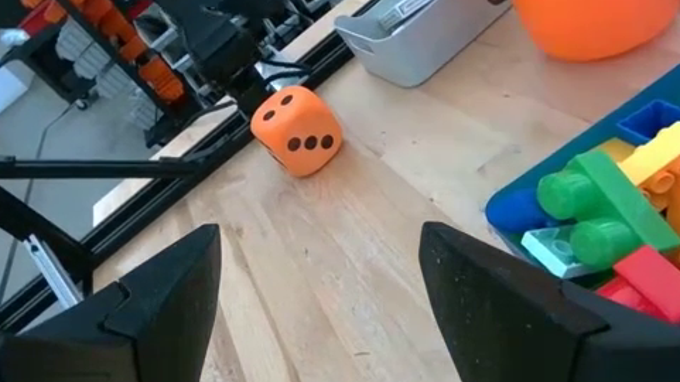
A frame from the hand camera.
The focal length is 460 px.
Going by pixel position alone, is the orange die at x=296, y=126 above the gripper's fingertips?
Yes.
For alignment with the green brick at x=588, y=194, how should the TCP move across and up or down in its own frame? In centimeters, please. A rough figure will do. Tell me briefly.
Move 16 cm to the right and 5 cm down.
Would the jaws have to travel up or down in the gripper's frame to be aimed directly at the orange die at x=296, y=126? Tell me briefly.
Go down.
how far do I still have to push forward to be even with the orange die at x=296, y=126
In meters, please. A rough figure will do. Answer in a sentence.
Projected onto the approach axis, the distance from the fingertips to the orange die at x=296, y=126 comes to 0.40 m.
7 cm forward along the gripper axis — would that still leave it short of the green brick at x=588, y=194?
yes
